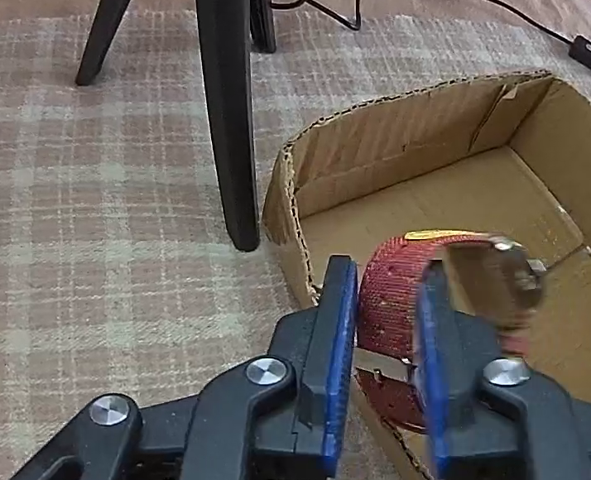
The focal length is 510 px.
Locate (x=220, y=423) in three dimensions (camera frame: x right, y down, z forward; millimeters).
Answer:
(-12, 29, 75)

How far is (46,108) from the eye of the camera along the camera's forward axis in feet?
0.813

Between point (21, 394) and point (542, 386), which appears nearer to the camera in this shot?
point (542, 386)

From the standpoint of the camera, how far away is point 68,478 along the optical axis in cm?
6.7

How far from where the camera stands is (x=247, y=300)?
0.221 metres

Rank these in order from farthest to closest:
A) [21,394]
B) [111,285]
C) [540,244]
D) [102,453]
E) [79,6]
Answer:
1. [79,6]
2. [540,244]
3. [111,285]
4. [21,394]
5. [102,453]

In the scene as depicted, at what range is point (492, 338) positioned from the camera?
0.092 m

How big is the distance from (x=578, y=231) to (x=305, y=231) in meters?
0.151

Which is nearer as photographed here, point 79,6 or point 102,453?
point 102,453

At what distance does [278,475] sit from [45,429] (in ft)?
0.491

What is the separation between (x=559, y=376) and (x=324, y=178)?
0.146 meters

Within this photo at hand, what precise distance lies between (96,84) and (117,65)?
1.8 cm

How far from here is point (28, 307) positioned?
7.94 inches

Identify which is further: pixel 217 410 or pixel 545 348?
pixel 545 348

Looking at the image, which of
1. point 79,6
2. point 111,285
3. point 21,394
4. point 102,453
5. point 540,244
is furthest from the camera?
point 79,6

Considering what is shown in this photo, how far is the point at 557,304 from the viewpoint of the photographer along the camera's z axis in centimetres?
23.3

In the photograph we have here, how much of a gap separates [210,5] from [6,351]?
0.538 feet

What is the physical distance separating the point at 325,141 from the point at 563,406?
0.148 meters

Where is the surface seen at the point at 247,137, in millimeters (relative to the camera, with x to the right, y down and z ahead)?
(-20, -41, 205)

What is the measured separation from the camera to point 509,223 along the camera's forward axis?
0.251 m

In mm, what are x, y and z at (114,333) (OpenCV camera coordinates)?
(-76, 41, 204)

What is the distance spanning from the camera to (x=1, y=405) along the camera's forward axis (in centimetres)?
18.0

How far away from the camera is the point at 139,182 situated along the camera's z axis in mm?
238
